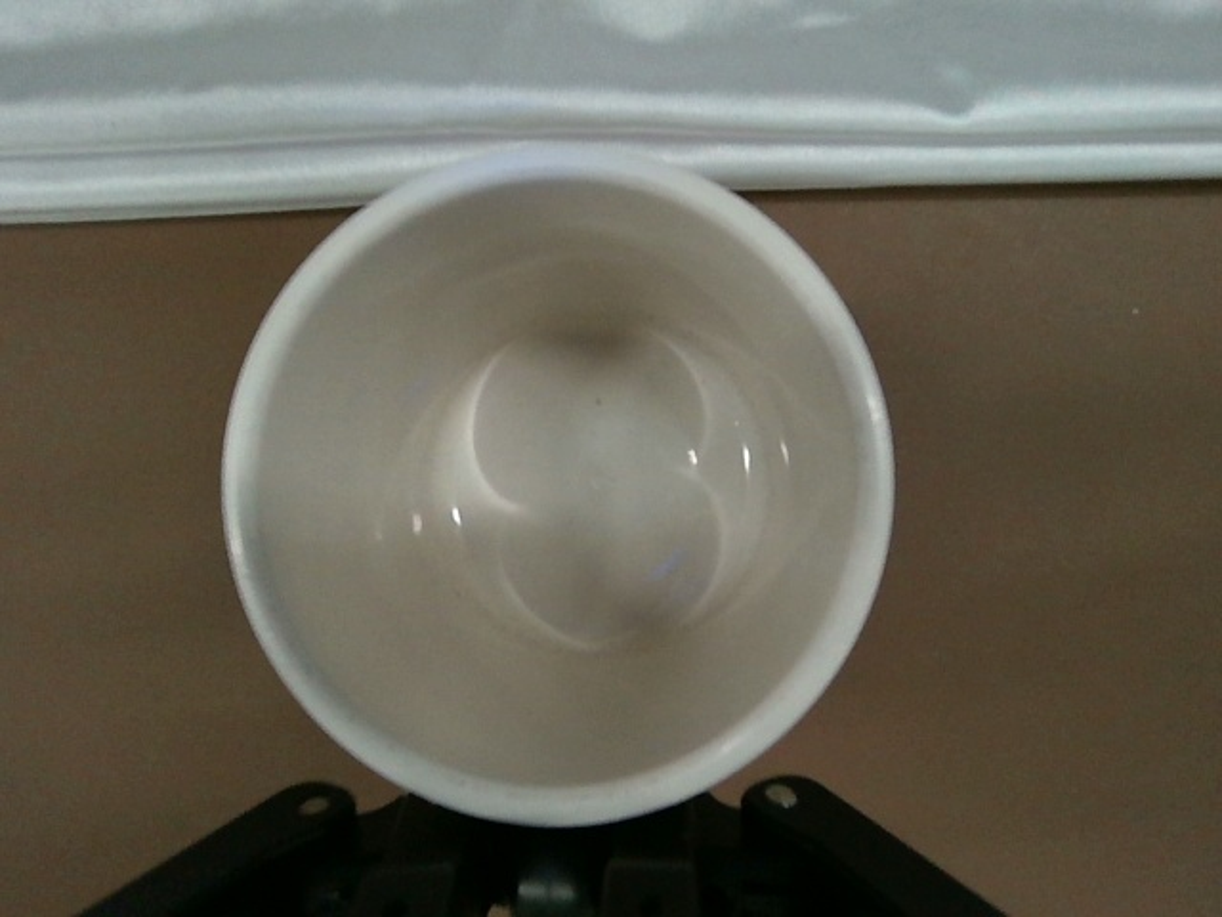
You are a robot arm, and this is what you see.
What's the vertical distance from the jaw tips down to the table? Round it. The tips are 9 centimeters up.
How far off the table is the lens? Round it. It's 25 centimeters up.
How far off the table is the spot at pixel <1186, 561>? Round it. Its height is 0 centimeters.
